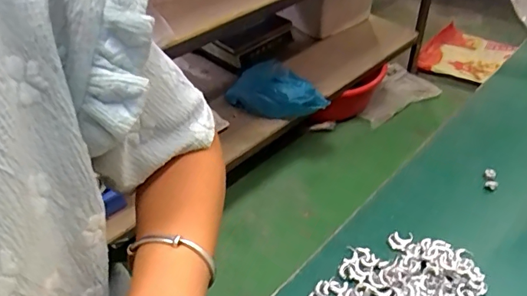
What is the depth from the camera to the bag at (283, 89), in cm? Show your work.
Edges: (225, 94), (329, 103)
True size across the view ≈ 29.8 cm
Size in the image = √((329 - 225)² + (103 - 94)²) = 104 px
Focal length ≈ 460 px
Depth = focal length × true size / size in the image = 460 × 29.8 / 104 = 131.8 cm
